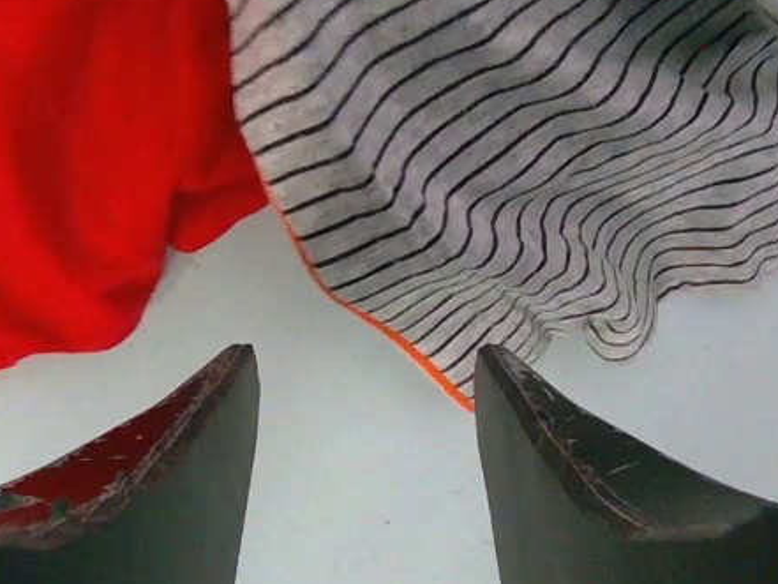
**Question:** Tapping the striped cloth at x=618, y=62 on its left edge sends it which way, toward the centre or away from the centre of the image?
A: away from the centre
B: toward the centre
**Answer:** A: away from the centre

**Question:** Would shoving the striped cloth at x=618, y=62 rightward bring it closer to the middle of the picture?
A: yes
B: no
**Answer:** B: no

